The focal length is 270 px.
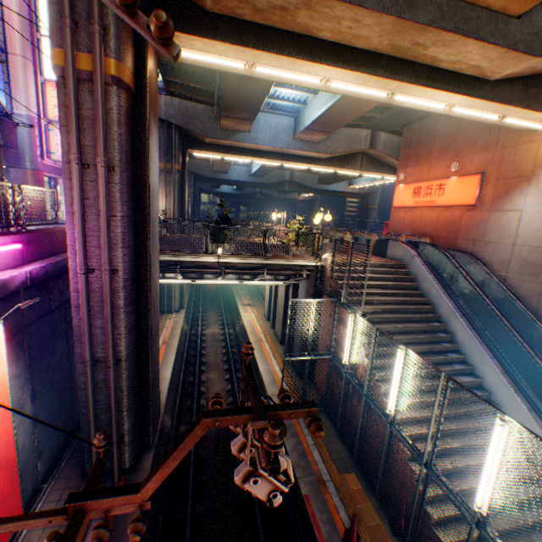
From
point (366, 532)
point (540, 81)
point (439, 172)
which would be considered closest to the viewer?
point (366, 532)

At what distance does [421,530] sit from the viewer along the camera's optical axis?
675 cm

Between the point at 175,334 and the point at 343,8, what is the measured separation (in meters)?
17.4

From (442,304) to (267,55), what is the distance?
10797 millimetres

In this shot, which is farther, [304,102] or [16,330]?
[304,102]

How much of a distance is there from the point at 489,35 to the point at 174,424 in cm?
1695

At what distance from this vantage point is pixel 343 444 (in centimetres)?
995

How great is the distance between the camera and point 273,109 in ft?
61.9

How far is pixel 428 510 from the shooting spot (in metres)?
6.22

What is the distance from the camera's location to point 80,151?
6.15 m

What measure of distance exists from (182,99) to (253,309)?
16.7m

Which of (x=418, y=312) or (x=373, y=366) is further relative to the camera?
(x=418, y=312)

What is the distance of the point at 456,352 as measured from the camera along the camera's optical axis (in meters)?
10.1

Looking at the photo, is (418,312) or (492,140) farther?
(492,140)

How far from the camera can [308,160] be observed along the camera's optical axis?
880 inches

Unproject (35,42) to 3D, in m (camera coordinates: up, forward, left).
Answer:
(19.59, 23.27, 20.25)

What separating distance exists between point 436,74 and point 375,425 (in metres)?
11.5

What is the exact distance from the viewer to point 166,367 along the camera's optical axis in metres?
14.0

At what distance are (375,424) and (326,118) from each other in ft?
51.6

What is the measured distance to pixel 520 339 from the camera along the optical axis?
10.2 meters

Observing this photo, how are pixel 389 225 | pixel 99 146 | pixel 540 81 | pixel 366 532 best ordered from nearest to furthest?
pixel 99 146, pixel 366 532, pixel 540 81, pixel 389 225

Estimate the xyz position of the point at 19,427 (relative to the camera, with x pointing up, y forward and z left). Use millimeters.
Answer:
(-3784, 6562, 6101)

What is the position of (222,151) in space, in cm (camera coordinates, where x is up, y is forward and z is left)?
(917, 2073, 373)
